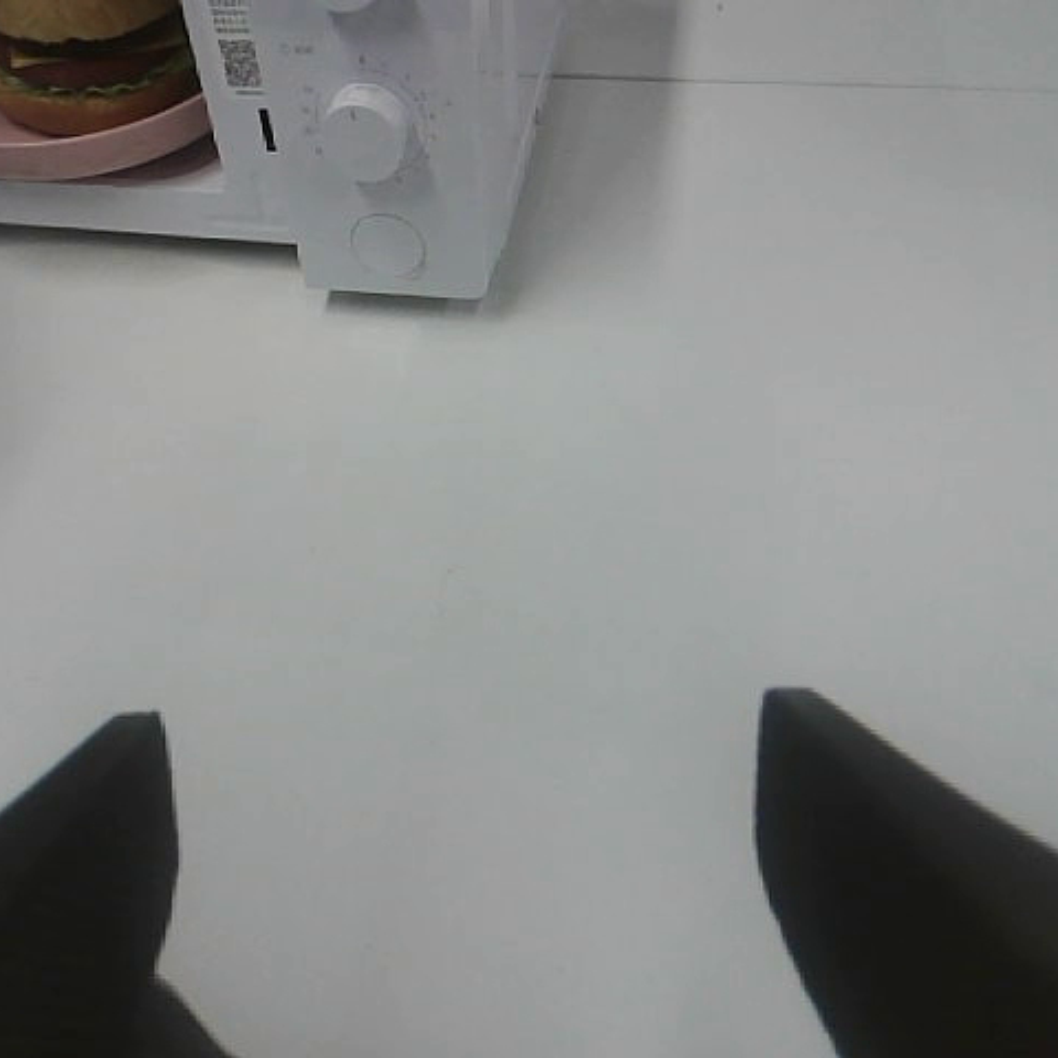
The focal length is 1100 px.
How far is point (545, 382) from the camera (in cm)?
51.2
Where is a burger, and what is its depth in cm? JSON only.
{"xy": [78, 67], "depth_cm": 54.8}
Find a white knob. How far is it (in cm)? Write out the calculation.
Pixel: (366, 126)
Edges: (334, 101), (405, 163)
Apparent size = sqrt((405 - 334)^2 + (163 - 101)^2) = 94 px
Real size ≈ 3.8 cm
Depth = focal length * real size / apparent size = 1100 * 3.8 / 94 = 44.5 cm
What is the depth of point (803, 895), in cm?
10.7
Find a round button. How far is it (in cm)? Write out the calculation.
Pixel: (391, 247)
Edges: (351, 245), (424, 245)
Apparent size = 424 - 351 = 73 px
Real size ≈ 3.5 cm
Depth = focal length * real size / apparent size = 1100 * 3.5 / 73 = 52.7 cm
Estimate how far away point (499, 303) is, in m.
0.55
